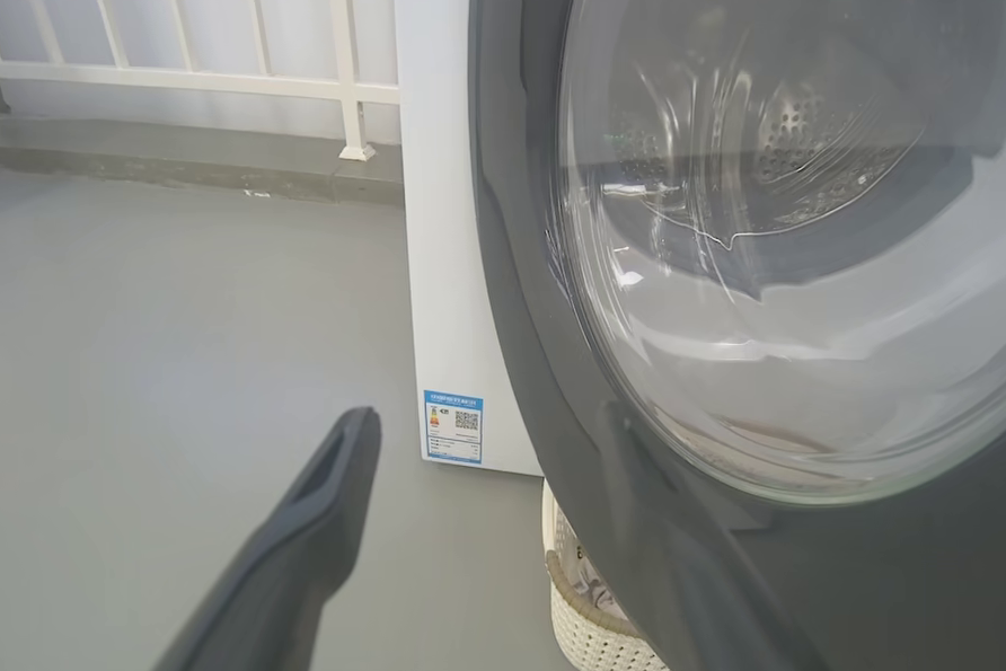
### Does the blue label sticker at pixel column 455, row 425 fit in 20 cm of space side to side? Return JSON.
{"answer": true}

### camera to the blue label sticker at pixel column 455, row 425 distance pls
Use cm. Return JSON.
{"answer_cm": 61.6}

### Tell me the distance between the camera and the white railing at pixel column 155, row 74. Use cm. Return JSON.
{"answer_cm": 124.9}

